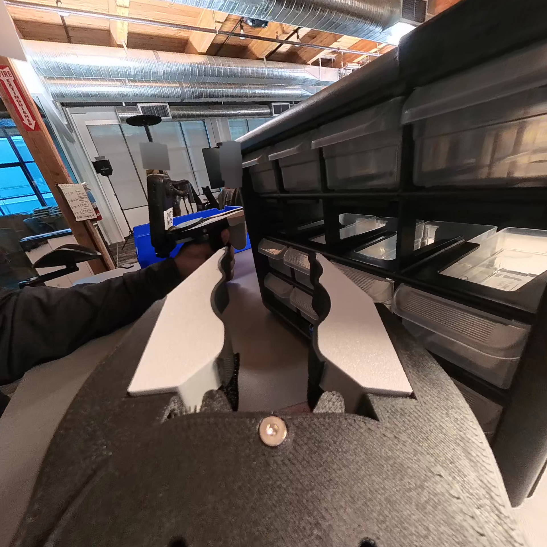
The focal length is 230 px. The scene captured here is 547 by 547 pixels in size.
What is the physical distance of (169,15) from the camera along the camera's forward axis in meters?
3.418

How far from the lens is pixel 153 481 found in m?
0.043

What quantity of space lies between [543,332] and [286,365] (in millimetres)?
186

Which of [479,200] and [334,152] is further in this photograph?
[334,152]

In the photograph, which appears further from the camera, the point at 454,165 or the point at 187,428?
the point at 454,165

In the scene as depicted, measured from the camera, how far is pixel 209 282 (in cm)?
10.2

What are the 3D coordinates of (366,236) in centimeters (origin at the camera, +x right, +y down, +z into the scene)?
(8.0, -3.2, 19.7)

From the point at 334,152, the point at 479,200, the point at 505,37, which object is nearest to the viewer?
the point at 505,37

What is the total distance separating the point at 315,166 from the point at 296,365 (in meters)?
0.180

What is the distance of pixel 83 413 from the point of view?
5.6cm

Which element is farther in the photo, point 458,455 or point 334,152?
point 334,152

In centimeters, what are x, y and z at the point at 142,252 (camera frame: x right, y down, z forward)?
(-27.5, -4.4, 48.0)

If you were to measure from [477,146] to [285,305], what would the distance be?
23.4 centimetres

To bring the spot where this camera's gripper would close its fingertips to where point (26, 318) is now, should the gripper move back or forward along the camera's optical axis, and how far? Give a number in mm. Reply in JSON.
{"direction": "forward", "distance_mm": 139}

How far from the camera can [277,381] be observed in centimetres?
21.4

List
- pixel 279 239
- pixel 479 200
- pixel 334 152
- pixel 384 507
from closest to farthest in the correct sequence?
pixel 384 507, pixel 479 200, pixel 334 152, pixel 279 239

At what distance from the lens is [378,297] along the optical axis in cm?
14.8

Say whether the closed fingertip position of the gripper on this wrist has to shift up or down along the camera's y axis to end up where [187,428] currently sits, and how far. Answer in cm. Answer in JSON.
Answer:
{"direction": "down", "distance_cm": 4.9}

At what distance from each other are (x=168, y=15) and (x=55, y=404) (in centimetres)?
523.9

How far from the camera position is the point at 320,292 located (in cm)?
10.6

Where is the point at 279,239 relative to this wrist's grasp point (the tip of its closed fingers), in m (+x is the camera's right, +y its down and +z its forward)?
(0.008, -0.021, 0.091)

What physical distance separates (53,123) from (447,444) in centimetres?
576.3

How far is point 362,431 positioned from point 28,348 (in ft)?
1.338

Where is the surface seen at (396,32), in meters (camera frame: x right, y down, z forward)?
(1.771, -3.457, 3.298)

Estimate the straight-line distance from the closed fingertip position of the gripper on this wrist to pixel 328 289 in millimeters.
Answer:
62

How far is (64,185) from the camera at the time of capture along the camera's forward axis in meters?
2.014

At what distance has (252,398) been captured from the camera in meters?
0.202
